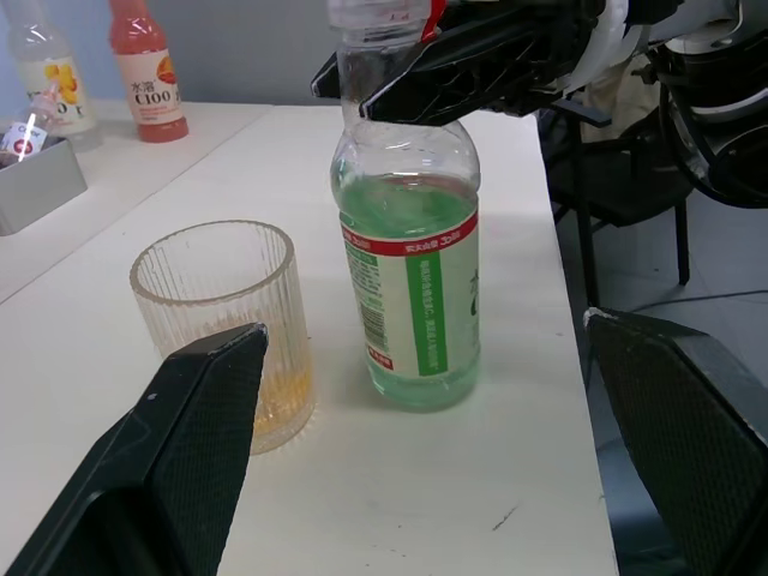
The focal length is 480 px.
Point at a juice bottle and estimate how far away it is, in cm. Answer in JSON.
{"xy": [137, 39], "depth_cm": 55.1}
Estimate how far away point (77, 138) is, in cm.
56.0
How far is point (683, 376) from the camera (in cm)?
7.0
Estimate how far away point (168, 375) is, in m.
0.073
